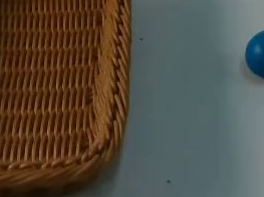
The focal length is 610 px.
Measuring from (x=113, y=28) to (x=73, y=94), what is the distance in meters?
0.067

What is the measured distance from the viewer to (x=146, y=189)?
0.455 meters

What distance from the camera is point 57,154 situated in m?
0.469

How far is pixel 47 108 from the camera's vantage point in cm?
50.3

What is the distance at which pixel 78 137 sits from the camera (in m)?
0.478

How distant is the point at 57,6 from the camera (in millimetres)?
588

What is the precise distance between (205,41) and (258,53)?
0.243ft

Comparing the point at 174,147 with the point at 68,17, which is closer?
the point at 174,147

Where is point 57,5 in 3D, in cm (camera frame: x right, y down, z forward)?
(-6.9, -8.8, 58.8)

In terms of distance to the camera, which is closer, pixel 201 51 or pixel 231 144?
pixel 231 144

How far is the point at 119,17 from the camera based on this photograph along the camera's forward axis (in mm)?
489

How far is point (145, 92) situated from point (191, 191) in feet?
0.354

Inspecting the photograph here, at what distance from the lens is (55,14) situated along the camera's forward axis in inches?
22.87

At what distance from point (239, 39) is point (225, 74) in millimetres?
46

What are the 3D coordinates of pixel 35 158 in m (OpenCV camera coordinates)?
(-0.072, 0.045, 0.470)

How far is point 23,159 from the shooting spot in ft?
1.542

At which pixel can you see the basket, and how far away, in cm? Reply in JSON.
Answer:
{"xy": [118, 41], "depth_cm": 47.0}
